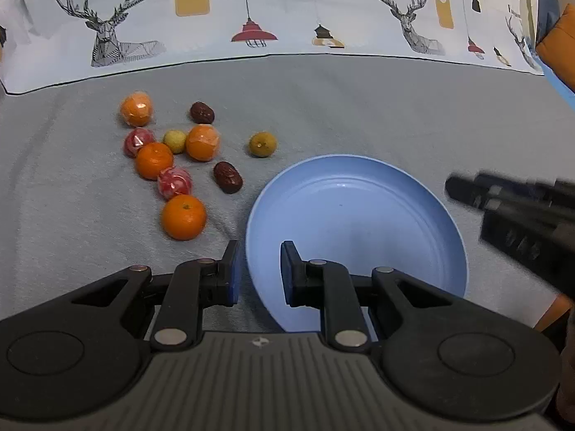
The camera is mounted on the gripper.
[INFO] greater camera distance (the bare orange @ (183,217), the blue plate): the blue plate
[INFO] breadth of the yellow-green fruit @ (263,142): 0.029 m
[INFO] gripper opening for the bare orange @ (183,217): 0.039 m
[INFO] the bare orange @ (183,217)–the blue plate @ (353,211) distance: 0.156 m
